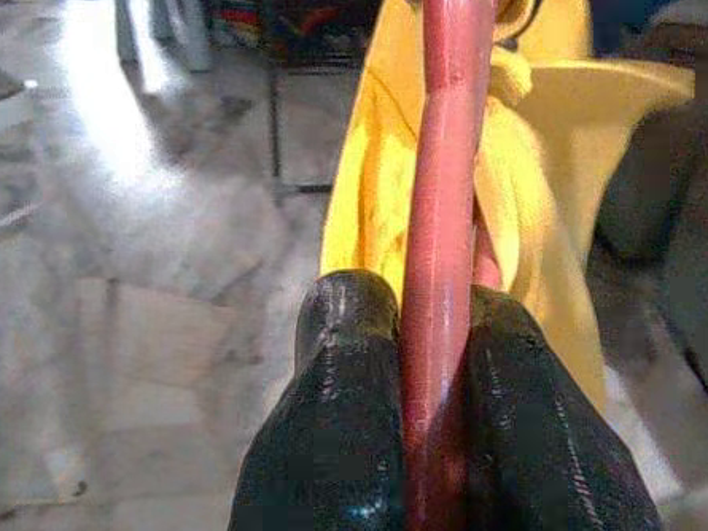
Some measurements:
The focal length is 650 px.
I need the actual distance from the surface at (x=514, y=331) to the surface at (x=244, y=288), not the on-screen one.
1183 mm
Please compute the straight-line distance between the surface at (x=600, y=457) and the surface at (x=16, y=341).
1253 mm
If I'm looking through this camera, how far away is the surface at (x=600, y=457)?
59 mm
Judging by depth only, is the surface at (x=156, y=499) nearer to the viewer than the surface at (x=139, y=347)? Yes or no?
yes
